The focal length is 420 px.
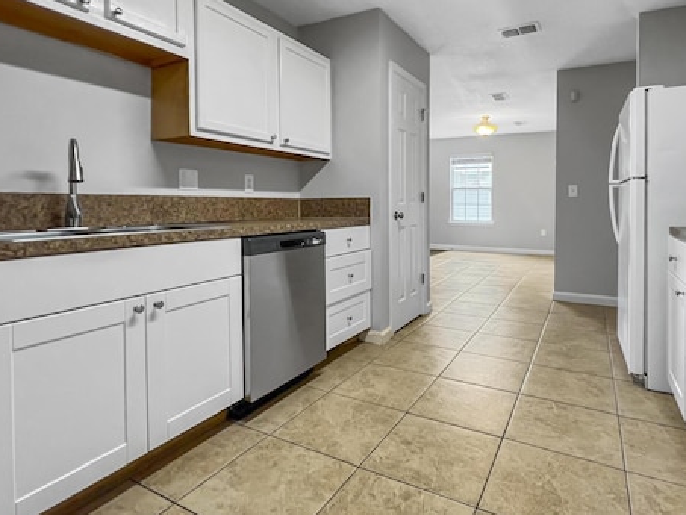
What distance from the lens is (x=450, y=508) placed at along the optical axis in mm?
1415

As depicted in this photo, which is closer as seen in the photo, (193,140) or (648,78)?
(193,140)

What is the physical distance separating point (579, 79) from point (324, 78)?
2.86m

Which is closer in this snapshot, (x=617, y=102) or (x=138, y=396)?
(x=138, y=396)

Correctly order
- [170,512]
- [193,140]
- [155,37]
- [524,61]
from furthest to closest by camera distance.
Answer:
1. [524,61]
2. [193,140]
3. [155,37]
4. [170,512]

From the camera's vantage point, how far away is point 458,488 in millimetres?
1512

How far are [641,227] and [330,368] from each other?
1954 millimetres

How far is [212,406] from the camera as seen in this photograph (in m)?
1.85

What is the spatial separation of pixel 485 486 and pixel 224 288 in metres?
1.28

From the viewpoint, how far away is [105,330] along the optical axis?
1.42 m

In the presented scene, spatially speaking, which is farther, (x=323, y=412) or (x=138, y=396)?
(x=323, y=412)

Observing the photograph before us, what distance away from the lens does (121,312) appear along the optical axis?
57.7 inches

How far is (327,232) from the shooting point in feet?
8.35

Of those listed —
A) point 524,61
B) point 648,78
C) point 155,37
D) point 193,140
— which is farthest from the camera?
point 524,61

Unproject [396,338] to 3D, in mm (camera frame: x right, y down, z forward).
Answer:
(410, 603, 3199)

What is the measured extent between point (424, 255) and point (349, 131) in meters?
1.31

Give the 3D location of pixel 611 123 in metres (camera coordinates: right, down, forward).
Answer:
(2.69, -1.35, 4.05)

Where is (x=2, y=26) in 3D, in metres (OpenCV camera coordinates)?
(-1.33, -0.91, 1.71)

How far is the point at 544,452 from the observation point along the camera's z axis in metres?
1.71

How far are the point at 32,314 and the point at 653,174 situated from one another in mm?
2721

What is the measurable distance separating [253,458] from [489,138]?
26.3ft

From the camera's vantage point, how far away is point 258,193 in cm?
295

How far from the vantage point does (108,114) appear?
81.8 inches
